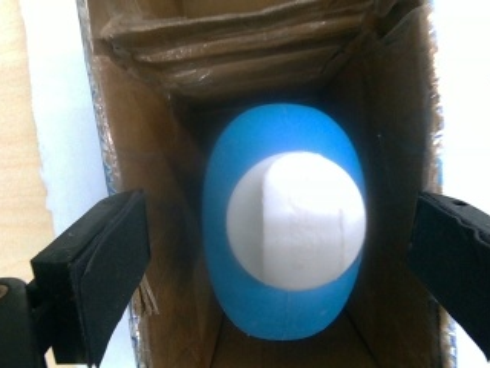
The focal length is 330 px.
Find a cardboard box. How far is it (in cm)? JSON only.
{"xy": [193, 59], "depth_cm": 14.4}
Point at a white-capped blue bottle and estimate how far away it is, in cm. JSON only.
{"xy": [284, 213], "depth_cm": 6.8}
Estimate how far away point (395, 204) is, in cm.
12.5
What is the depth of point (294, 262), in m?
0.072
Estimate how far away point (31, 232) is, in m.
0.297
